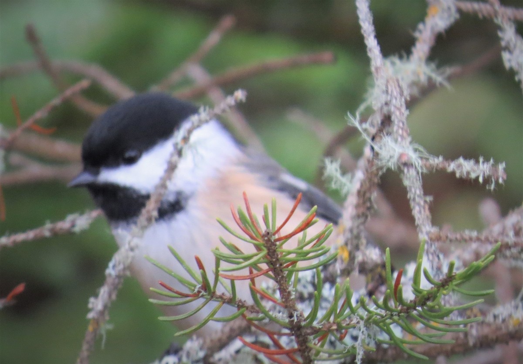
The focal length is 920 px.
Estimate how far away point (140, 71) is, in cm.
25.6
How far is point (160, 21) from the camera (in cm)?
25.8
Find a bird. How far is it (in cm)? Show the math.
Position in the image: (188, 192)
Endpoints: (83, 140), (332, 245)
Size in pixels = √((332 - 83)² + (245 - 140)²) = 270 px
True size ≈ 5.2 cm
Distance = focal length · true size / size in pixels = 920 · 5.2 / 270 = 17.7 cm
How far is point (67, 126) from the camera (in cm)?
25.7
